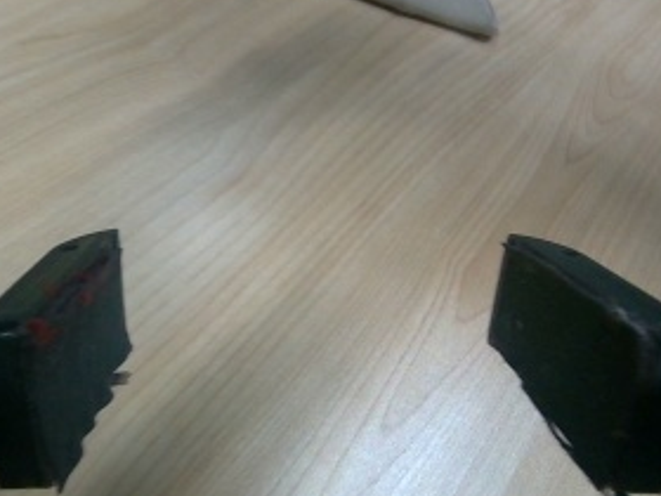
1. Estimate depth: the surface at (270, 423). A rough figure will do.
Estimated at 18 centimeters.
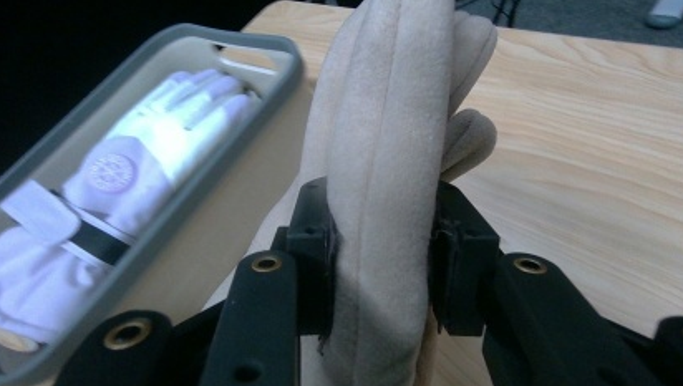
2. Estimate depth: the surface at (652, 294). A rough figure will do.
Estimated at 18 centimeters.
